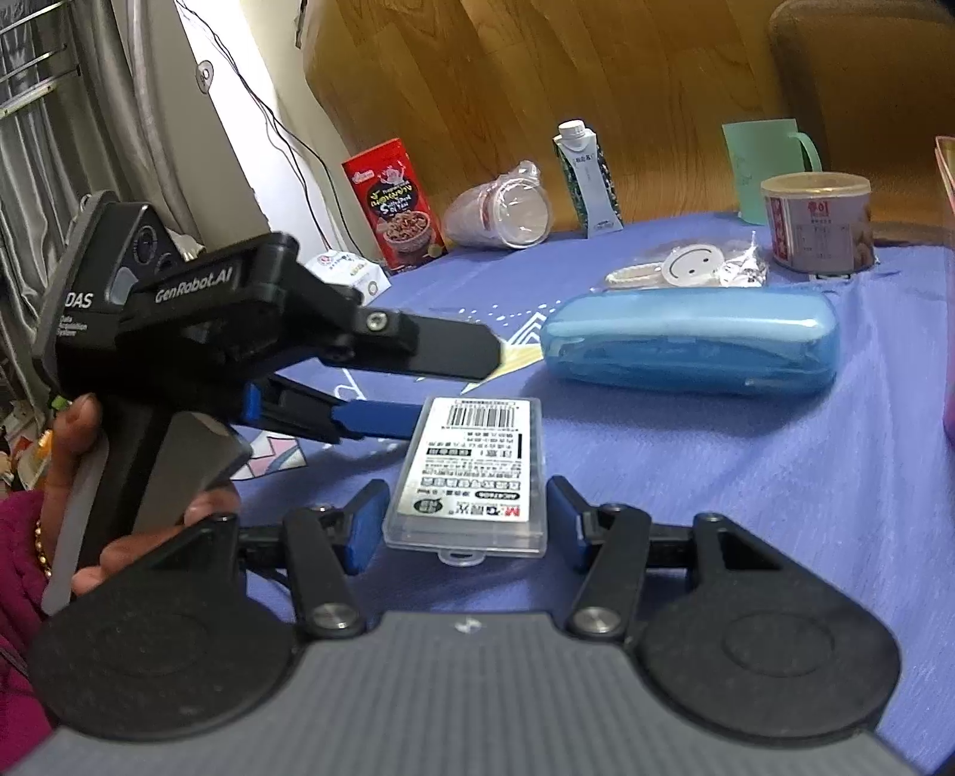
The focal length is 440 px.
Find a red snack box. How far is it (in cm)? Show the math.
Pixel: (393, 202)
Opposite edges: (367, 219), (424, 193)
Span in the image = √((424 − 367)² + (219 − 193)²) = 63 px
Actual span ≈ 8.9 cm
Distance = focal length × actual span ÷ span in the image = 440 × 8.9 ÷ 63 = 62.2 cm
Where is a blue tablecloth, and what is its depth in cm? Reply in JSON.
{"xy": [776, 477], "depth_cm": 12.1}
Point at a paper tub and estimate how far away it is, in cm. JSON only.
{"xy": [818, 220], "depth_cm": 19.6}
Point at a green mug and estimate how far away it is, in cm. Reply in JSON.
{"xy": [763, 167], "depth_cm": 30.9}
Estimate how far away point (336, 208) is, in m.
0.88
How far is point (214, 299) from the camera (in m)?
0.09
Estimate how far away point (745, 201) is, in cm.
34.6
